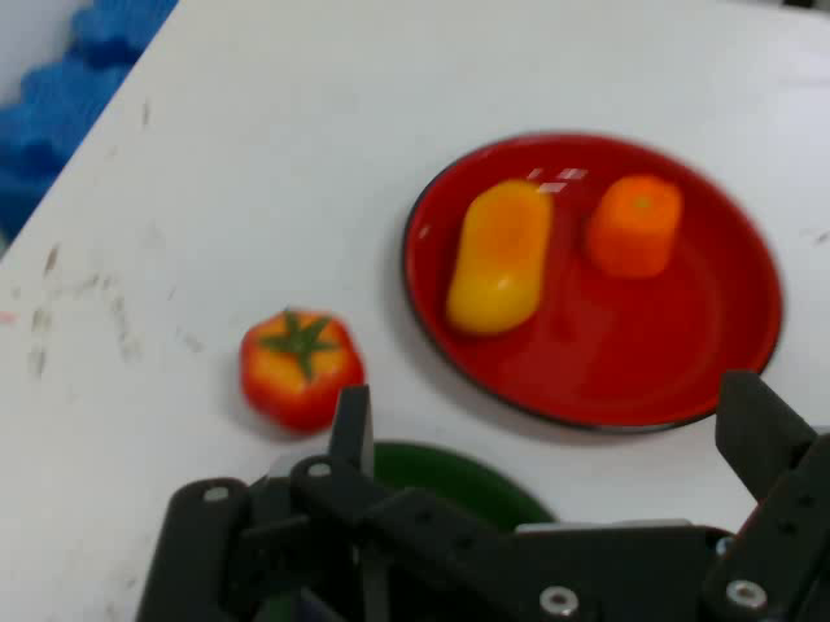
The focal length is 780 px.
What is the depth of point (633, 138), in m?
0.636
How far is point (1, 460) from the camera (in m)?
0.448
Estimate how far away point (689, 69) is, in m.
0.688
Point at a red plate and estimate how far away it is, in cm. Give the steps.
Location: (615, 353)
Edges: (403, 265), (780, 297)
Span in pixels = sqrt((780 - 403)^2 + (297 - 265)^2) = 378 px
Physical span: about 24.4 cm
Depth = focal length * physical span / span in pixels = 780 * 24.4 / 378 = 50.3 cm
